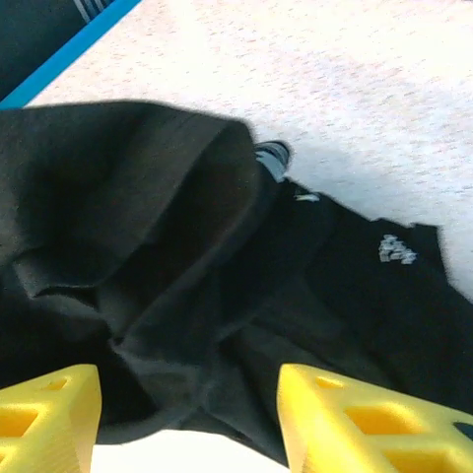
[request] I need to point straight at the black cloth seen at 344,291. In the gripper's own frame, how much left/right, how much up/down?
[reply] 123 mm right and 96 mm down
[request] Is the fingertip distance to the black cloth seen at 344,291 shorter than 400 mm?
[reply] yes
